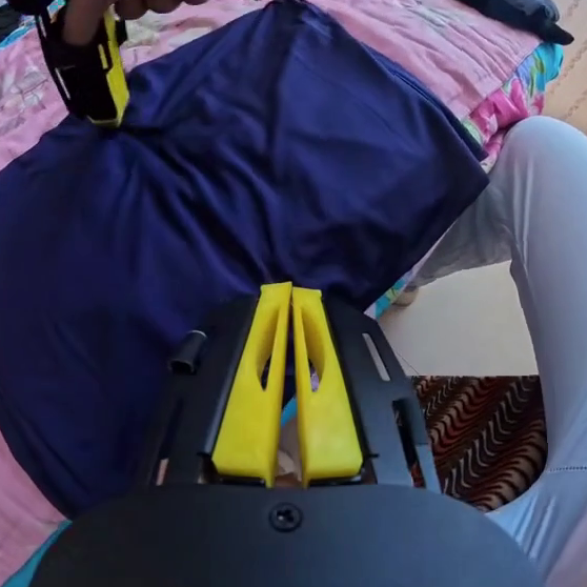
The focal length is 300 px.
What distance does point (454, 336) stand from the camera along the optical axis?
0.89m

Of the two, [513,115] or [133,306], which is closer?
[133,306]

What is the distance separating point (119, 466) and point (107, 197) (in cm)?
18.7

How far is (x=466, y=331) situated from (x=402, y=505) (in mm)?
1015

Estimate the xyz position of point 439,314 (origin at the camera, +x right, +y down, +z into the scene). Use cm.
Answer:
(48.4, 7.0, 91.8)

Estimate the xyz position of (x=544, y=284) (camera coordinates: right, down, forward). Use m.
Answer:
(0.252, -0.007, 0.235)

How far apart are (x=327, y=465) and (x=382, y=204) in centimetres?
19.2

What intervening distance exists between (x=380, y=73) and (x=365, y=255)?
176mm

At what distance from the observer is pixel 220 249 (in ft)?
0.61

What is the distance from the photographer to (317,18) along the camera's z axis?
9.32 inches

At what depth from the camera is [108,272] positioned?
0.17 m

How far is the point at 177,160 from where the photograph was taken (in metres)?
0.20

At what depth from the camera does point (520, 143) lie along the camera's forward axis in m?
0.27

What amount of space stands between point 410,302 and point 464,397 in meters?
0.60

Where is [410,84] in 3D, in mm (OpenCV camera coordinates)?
(111, -196, 226)

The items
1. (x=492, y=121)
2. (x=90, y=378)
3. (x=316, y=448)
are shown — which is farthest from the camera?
(x=492, y=121)

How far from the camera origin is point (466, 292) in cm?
92.6

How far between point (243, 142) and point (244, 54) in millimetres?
131

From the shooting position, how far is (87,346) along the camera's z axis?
0.537 feet

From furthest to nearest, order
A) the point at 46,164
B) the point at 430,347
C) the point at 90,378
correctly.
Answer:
the point at 430,347 → the point at 46,164 → the point at 90,378

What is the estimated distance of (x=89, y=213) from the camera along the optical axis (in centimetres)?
18.2

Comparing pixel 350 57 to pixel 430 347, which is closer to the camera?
pixel 350 57
